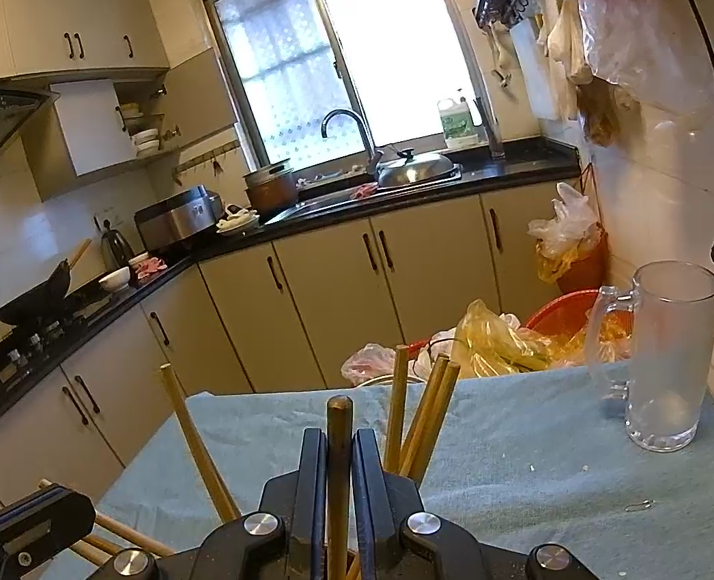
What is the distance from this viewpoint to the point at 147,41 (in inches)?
63.76

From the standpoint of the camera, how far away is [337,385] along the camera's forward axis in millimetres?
1671

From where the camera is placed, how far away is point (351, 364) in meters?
0.872

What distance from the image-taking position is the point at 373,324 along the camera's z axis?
59.51 inches

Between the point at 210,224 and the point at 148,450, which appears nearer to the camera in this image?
the point at 148,450

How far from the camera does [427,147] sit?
182.7 centimetres

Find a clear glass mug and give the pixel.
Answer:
(664, 359)

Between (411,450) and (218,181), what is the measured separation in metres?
2.064

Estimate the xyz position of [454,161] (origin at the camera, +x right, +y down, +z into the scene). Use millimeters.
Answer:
(413, -549, 1691)

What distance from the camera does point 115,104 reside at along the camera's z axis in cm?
150.8

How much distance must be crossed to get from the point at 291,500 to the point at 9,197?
183.9 cm

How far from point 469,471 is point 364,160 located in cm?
176.9

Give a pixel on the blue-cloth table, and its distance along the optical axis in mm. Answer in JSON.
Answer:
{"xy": [579, 516], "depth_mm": 258}

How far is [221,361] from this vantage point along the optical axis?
1625 mm

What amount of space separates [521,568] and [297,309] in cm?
151.6

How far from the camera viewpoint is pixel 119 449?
104.8 centimetres

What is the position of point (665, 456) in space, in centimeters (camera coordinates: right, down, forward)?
(27.5, 13.6, 27.2)

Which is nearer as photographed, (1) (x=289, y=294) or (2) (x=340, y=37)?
(1) (x=289, y=294)
